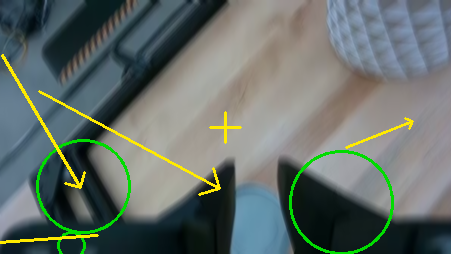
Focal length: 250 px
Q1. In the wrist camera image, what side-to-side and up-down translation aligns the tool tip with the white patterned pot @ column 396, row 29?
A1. right by 10.9cm, then up by 6.4cm

